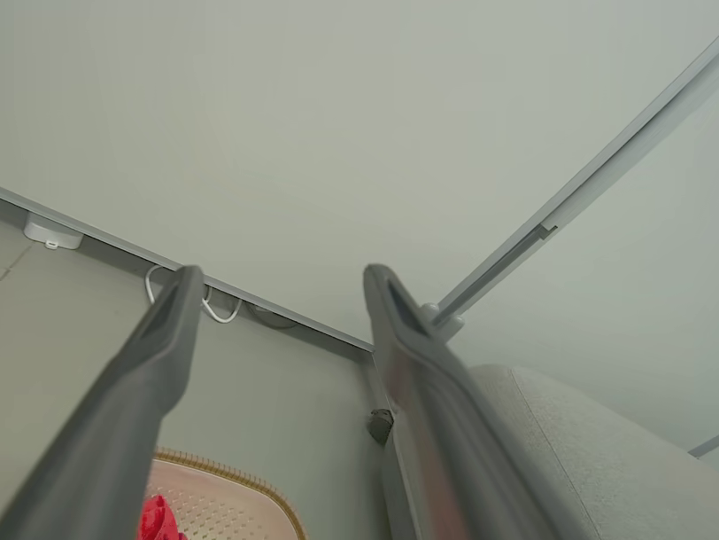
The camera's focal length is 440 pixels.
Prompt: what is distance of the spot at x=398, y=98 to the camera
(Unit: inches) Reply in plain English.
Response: 25.7 in from the camera.

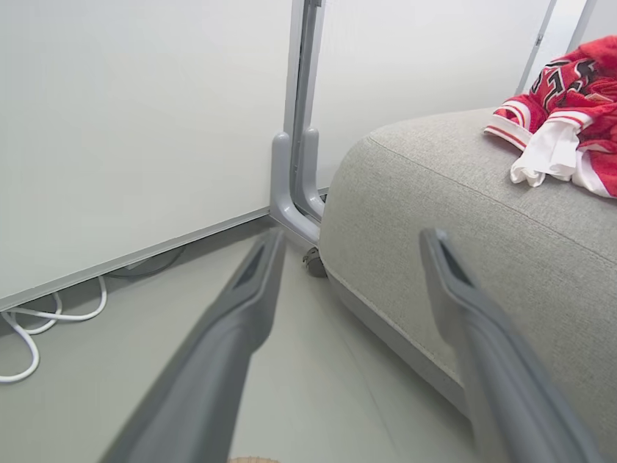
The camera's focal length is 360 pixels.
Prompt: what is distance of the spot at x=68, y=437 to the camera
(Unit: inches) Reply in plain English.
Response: 18.7 in from the camera.

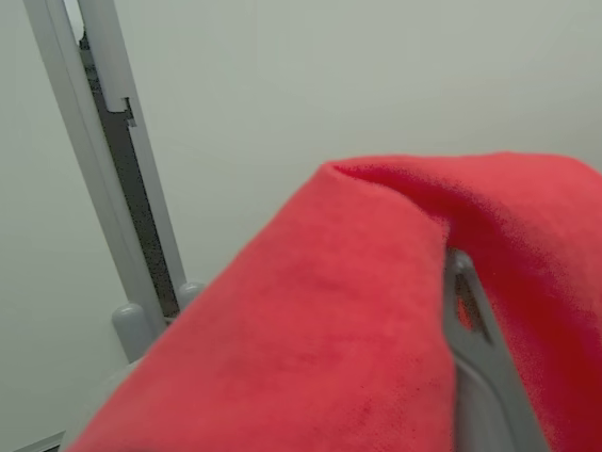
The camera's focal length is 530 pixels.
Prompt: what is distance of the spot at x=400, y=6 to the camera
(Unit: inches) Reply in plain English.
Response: 26.8 in from the camera.

